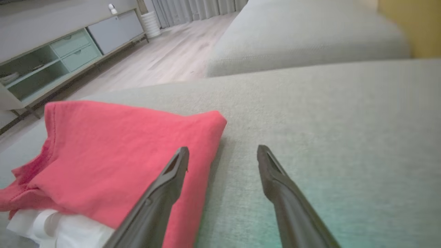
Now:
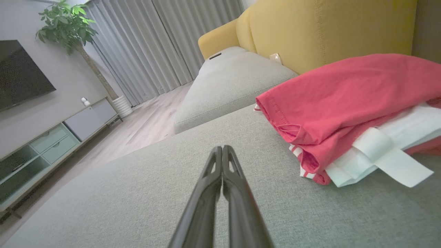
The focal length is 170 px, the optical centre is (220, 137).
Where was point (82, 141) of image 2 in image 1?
[104, 54]
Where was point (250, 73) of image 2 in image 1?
[334, 14]
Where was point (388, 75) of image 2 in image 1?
out of view
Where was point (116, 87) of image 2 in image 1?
[148, 0]
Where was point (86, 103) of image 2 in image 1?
[113, 11]
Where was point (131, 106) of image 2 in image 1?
[160, 27]
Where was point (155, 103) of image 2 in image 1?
[187, 30]
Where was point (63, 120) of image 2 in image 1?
[87, 26]
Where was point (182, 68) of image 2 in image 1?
out of view
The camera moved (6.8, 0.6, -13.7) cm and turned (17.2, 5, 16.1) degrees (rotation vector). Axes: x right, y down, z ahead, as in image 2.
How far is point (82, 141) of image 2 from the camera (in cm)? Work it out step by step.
In image 1: (104, 54)
Lens distortion: small
Without the rotation = (104, 54) rotated by (-17.2, -5, -16.1) degrees = (78, 143)
Parallax in x = 78 - 82 = -4 px, too small to triangulate
Depth ≈ 216.5 cm
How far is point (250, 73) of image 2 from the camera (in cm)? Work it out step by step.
In image 1: (334, 14)
Lens distortion: too large to triangulate
Depth ≈ 75.3 cm
